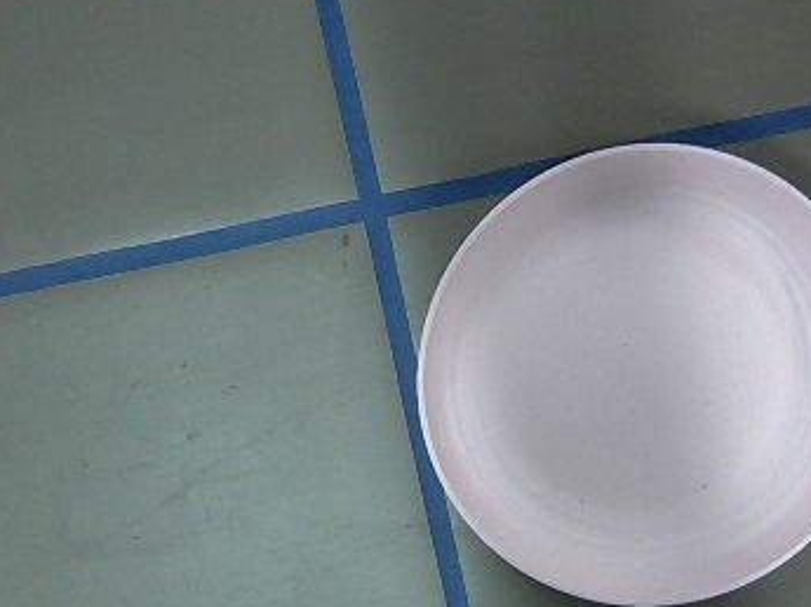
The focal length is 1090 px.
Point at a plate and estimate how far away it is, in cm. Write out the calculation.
Position in the image: (652, 405)
Opposite edges: (652, 144), (652, 605)
Size in the image = 605 − 144 = 461 px
True size ≈ 20.2 cm
Distance = focal length × true size ÷ size in the image = 1090 × 20.2 ÷ 461 = 47.8 cm
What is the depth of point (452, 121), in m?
0.472
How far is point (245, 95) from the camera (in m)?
0.469
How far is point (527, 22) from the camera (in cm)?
46.6
